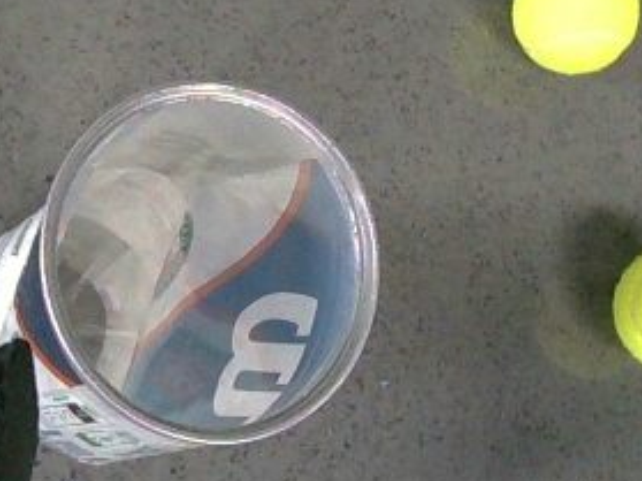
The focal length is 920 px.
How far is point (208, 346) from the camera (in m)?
0.202
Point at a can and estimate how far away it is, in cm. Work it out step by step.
Pixel: (187, 288)
Endpoints: (56, 180), (321, 404)
Size in the image = √((321 - 56)² + (404 - 180)²) = 347 px
True size ≈ 7.1 cm
Distance = focal length · true size / size in the image = 920 · 7.1 / 347 = 18.8 cm
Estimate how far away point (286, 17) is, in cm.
45.9
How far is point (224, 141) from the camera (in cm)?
21.1
